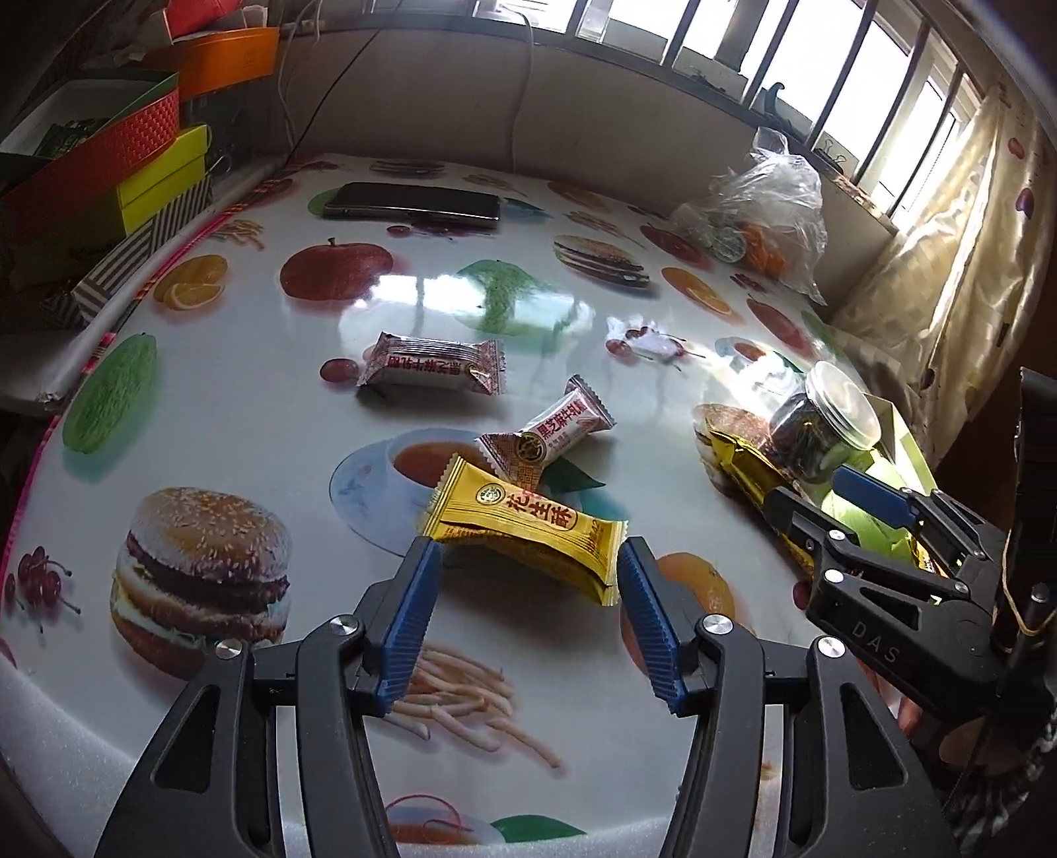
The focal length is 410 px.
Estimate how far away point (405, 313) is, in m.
0.230
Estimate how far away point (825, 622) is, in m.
0.100
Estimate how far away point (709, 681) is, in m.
0.061
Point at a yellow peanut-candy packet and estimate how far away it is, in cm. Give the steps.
Position in the image: (567, 543)
Edges: (519, 562), (545, 497)
Span in pixels = sqrt((545 - 519)^2 + (562 - 497)^2) = 70 px
True span: about 2.7 cm
Depth = focal length * true span / span in pixels = 410 * 2.7 / 70 = 15.8 cm
